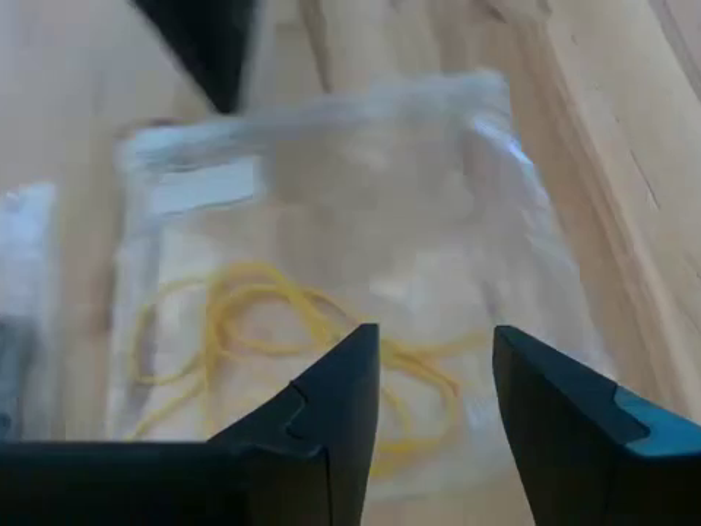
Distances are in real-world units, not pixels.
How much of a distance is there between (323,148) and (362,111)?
2.4 cm

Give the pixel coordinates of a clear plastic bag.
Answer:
[365, 192]

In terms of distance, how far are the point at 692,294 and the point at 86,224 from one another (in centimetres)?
22.6

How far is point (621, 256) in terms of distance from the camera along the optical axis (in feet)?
0.52

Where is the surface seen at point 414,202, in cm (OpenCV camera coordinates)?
(2.4, -2.3, 17.9)

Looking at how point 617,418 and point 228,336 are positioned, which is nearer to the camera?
point 617,418

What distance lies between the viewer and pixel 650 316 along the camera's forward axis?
0.484 ft

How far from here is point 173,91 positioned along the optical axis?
220mm

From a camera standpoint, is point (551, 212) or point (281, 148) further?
point (281, 148)

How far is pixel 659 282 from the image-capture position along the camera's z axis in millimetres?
152

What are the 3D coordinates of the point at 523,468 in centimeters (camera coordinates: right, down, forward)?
(3.2, 3.8, 8.4)

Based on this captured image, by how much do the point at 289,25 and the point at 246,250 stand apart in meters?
0.12

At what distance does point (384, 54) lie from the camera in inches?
8.37

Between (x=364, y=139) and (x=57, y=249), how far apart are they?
12.7 cm

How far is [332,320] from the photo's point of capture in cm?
16.4

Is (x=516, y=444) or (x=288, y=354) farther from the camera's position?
(x=288, y=354)

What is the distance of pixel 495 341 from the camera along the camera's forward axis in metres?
0.10

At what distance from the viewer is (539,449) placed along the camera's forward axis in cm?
7.7
